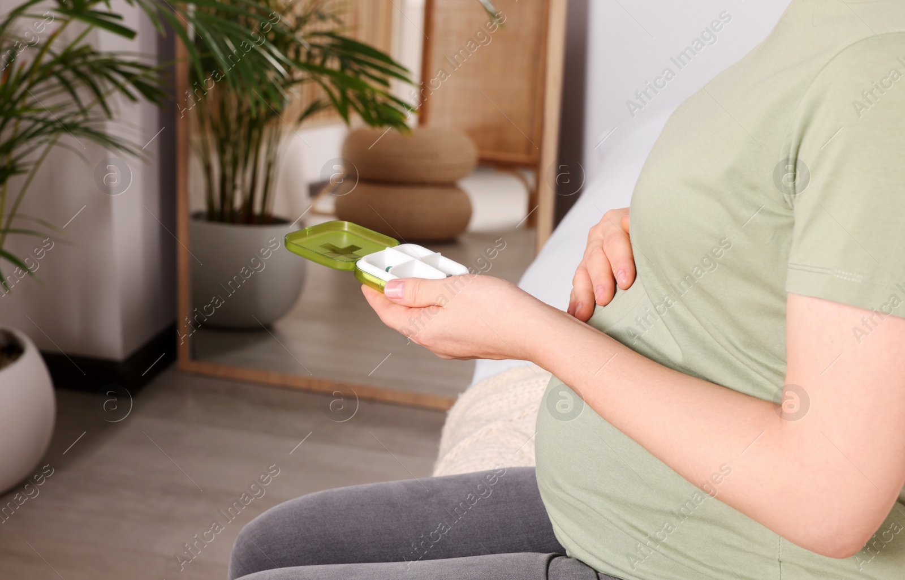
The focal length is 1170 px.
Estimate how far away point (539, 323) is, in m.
0.698
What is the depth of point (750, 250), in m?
0.642
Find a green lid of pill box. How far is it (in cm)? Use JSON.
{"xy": [337, 243], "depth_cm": 83.7}
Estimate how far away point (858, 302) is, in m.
0.581
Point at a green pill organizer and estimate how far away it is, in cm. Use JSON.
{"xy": [369, 253], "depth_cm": 81.7}
